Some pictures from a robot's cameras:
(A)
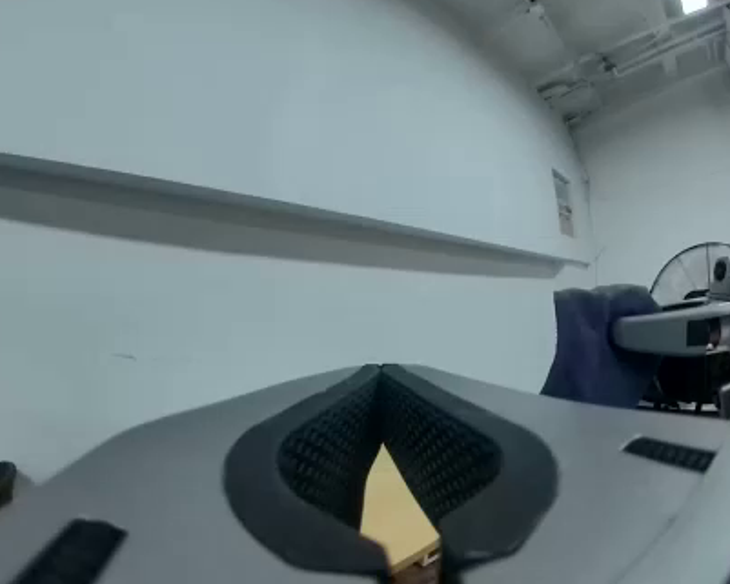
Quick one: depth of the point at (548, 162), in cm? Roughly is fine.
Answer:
185 centimetres.
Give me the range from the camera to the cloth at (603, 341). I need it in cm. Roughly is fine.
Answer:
19 centimetres.
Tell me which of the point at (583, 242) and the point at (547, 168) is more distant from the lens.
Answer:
The point at (583, 242).
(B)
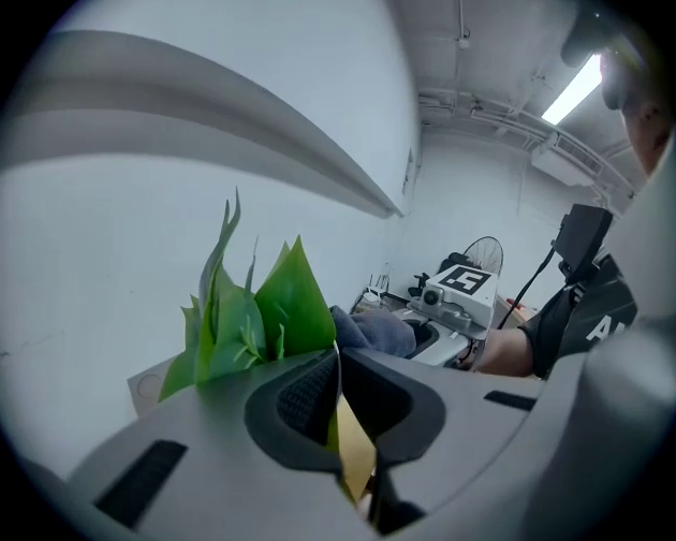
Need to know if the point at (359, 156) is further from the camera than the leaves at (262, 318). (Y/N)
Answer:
Y.
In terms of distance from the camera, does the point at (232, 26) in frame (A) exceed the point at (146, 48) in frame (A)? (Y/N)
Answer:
Y.
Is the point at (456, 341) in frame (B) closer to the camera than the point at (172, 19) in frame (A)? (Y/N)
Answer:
Y.
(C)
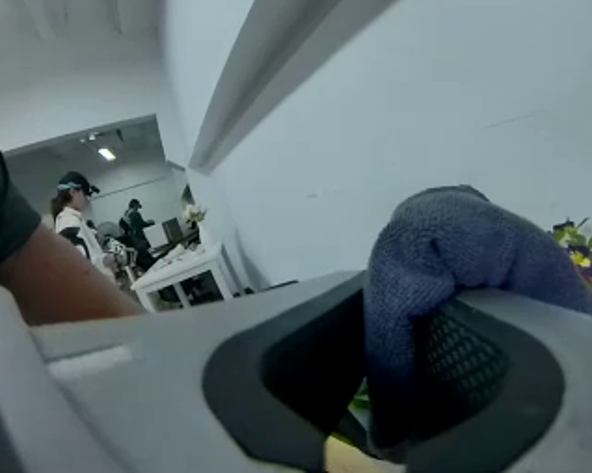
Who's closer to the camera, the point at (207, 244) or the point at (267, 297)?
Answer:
The point at (267, 297).
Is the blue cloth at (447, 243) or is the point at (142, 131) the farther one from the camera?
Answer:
The point at (142, 131).
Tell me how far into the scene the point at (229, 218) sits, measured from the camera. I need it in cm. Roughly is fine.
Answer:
280 centimetres.
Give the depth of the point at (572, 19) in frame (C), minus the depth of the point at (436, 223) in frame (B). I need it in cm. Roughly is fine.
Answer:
-215 centimetres.
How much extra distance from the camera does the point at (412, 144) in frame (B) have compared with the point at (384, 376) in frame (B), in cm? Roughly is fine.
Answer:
155 centimetres.
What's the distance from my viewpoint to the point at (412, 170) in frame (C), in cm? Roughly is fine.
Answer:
53 centimetres.
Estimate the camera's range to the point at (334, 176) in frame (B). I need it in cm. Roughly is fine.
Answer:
78 centimetres.
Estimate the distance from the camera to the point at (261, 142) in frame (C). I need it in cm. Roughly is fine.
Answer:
125 centimetres.
